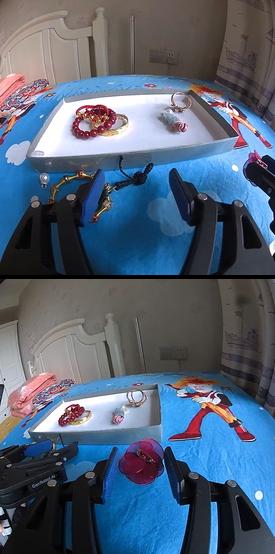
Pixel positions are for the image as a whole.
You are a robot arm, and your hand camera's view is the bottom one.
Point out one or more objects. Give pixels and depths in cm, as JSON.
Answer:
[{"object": "grey tray", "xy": [98, 436], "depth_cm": 19.3}, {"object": "red flower brooch", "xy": [142, 463], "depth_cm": 10.7}]

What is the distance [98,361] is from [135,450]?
3.155 ft

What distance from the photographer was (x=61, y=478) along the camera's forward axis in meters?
0.108

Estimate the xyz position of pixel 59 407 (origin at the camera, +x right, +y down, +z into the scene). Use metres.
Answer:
(-0.235, -0.027, 0.344)

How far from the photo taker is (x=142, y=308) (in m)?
0.643

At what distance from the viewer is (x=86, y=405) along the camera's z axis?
33.8cm

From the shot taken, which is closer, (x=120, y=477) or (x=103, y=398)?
(x=120, y=477)

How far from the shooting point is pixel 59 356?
3.359ft

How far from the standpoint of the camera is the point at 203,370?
2.384 ft

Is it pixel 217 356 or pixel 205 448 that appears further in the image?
pixel 217 356

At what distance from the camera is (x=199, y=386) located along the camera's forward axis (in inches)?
14.20

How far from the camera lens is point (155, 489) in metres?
0.127

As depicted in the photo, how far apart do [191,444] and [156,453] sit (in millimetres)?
83

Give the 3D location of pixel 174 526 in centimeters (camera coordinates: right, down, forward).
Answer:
(3.3, 10.3, 8.7)

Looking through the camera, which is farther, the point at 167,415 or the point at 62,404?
the point at 62,404

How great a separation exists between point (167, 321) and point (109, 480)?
2.877 feet

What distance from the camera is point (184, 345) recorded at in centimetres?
69.5

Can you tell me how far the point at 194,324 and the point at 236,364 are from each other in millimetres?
421
